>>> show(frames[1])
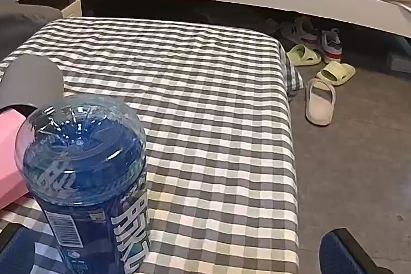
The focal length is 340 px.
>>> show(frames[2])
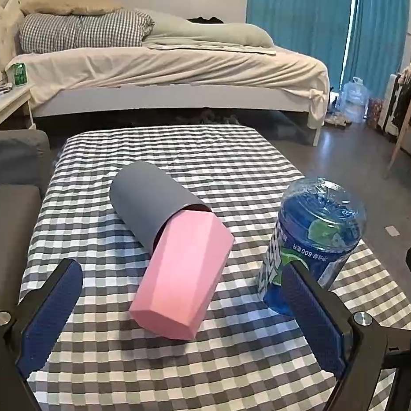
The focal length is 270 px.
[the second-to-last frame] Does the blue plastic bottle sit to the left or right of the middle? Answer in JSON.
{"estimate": "left"}
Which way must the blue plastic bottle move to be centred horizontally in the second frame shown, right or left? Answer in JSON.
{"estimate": "left"}
